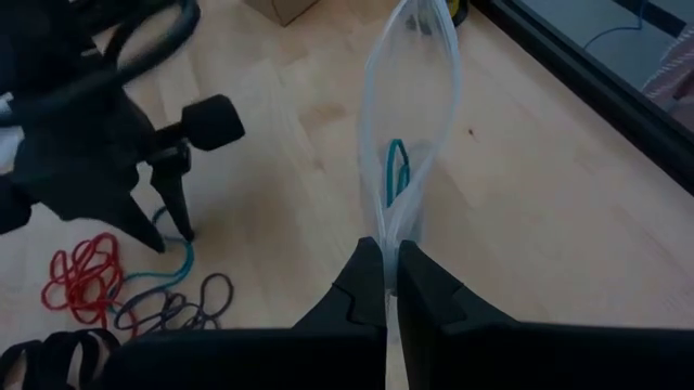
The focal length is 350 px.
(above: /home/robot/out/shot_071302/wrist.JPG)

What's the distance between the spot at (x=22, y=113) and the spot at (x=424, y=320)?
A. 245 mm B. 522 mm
A
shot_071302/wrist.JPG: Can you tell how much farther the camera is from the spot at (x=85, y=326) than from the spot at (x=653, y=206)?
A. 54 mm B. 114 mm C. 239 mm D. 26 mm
A
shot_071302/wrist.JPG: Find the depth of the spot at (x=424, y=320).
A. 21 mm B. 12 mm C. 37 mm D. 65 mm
D
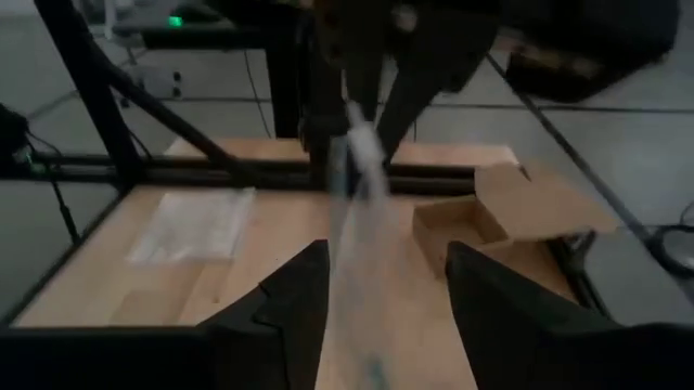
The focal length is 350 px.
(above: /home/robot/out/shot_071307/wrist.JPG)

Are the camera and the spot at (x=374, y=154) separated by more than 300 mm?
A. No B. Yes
A
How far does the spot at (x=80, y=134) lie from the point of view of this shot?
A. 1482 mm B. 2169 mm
B
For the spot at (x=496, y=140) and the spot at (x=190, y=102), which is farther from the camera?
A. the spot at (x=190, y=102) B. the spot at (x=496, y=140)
A
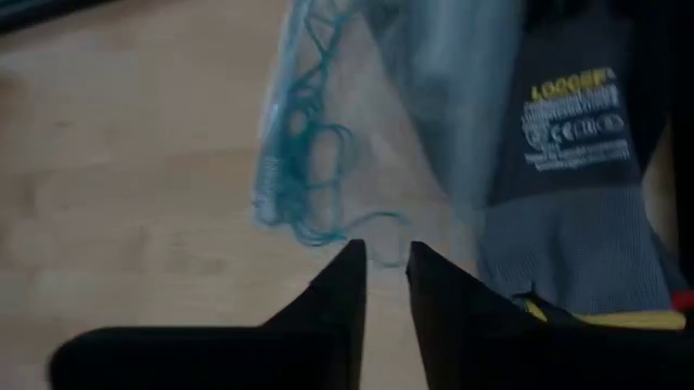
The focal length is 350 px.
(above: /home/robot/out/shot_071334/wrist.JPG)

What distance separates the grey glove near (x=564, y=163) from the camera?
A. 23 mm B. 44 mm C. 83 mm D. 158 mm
D
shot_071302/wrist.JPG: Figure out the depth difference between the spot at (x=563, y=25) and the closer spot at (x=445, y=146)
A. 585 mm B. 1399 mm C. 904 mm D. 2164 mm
C
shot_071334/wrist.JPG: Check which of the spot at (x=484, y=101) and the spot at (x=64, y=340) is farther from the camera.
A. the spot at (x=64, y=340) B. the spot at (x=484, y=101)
A
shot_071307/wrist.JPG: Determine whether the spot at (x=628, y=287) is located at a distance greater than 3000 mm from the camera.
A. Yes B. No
B
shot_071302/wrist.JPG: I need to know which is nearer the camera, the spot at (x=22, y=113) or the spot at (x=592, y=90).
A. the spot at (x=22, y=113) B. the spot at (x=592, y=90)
A
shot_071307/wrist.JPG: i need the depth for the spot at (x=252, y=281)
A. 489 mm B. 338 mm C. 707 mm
A
